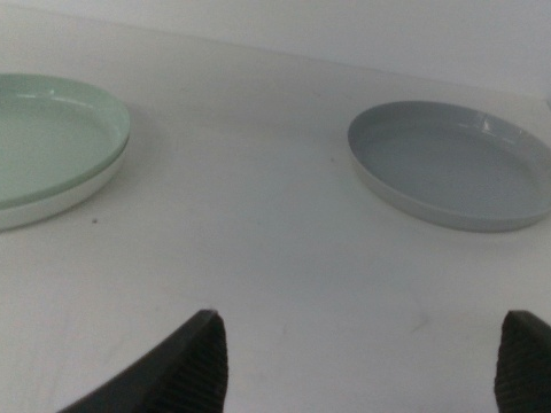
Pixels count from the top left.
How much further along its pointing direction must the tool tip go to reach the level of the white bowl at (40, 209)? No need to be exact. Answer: 20 cm
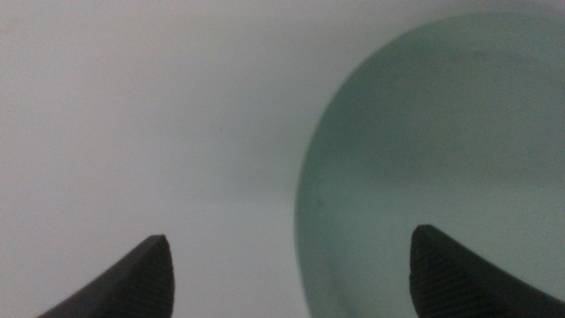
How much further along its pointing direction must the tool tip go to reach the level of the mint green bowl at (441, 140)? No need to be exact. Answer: 7 cm
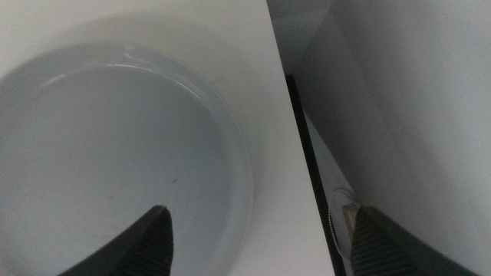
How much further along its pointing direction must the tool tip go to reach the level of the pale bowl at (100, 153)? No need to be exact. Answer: 11 cm
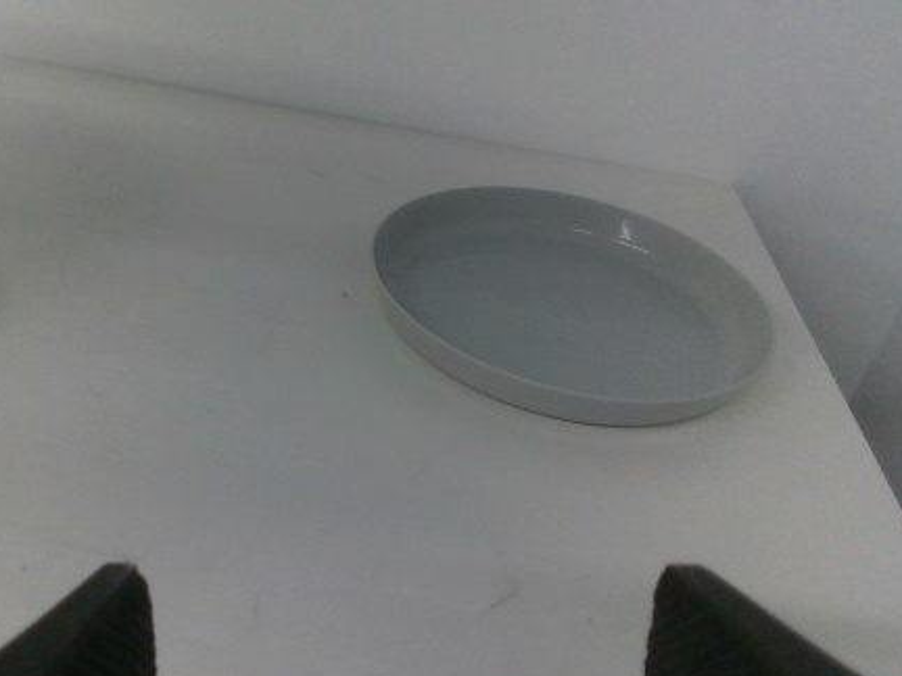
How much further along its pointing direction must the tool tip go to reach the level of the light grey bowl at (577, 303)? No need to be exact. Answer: 34 cm
